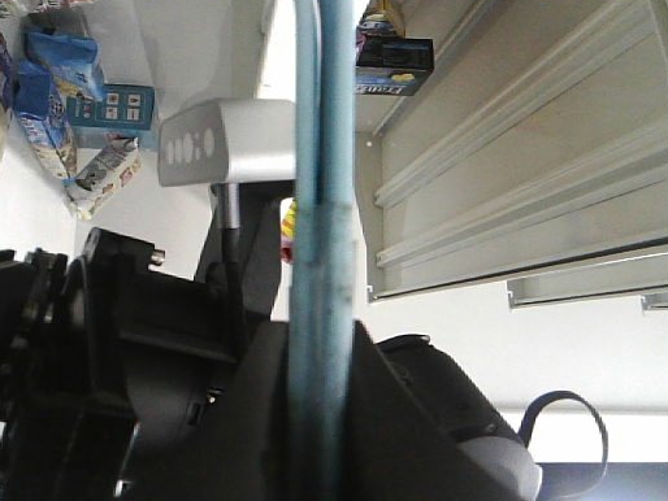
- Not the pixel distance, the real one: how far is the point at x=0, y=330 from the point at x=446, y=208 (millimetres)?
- I'd say 817 mm.
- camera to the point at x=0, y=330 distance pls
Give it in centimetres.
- 17.1 cm.
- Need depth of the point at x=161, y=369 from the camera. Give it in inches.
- Close to 7.3 in.
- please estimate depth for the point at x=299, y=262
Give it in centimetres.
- Roughly 9.3 cm from the viewpoint.
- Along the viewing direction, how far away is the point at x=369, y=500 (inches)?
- About 2.6 in.
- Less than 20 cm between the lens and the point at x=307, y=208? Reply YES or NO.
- YES.
